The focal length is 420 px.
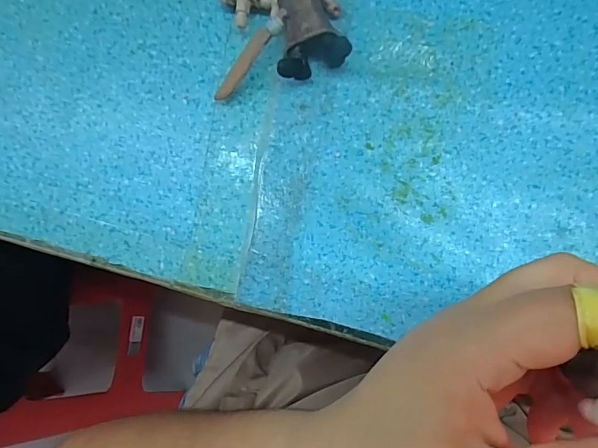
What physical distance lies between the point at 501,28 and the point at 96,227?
0.249 meters

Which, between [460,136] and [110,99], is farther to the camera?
[110,99]

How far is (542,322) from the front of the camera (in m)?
0.104

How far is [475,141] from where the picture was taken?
0.213m

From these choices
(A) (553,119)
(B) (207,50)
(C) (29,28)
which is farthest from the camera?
(C) (29,28)

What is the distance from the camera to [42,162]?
279mm

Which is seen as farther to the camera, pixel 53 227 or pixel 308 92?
pixel 53 227

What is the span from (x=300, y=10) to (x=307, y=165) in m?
0.078

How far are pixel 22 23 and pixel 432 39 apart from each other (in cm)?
25.0

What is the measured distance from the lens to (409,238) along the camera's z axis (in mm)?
214

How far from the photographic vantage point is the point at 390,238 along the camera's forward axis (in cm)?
21.7

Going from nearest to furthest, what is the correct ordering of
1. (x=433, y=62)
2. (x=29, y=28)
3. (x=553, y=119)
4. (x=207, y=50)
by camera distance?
(x=553, y=119) < (x=433, y=62) < (x=207, y=50) < (x=29, y=28)

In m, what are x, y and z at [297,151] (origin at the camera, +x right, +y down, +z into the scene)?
(0.000, -0.039, 0.237)

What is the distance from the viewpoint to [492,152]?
210 mm

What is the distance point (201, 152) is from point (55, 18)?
0.423 ft

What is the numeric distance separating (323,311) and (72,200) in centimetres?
16.4

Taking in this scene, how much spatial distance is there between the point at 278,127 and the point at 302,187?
0.036 meters

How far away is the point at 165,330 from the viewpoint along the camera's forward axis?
3.313 ft

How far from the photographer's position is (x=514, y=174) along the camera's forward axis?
0.674ft

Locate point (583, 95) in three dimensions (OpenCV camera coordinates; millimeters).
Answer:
(141, -64, 201)

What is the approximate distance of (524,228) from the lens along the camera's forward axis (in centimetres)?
20.0

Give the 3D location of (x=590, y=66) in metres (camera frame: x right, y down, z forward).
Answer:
(0.145, -0.078, 0.202)
